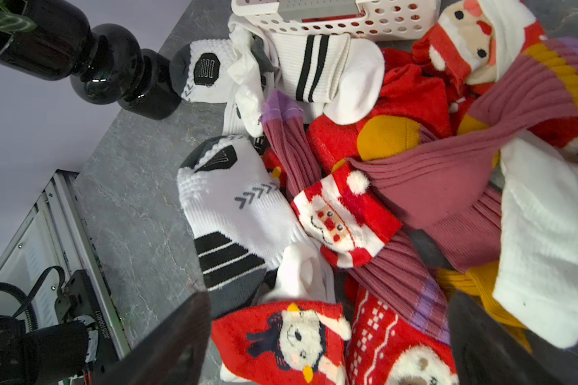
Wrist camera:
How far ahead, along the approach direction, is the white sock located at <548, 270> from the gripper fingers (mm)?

65 mm.

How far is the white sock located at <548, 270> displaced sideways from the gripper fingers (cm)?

Right 14.0 cm.

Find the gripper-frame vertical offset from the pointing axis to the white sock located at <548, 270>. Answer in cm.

Down 5.3 cm.

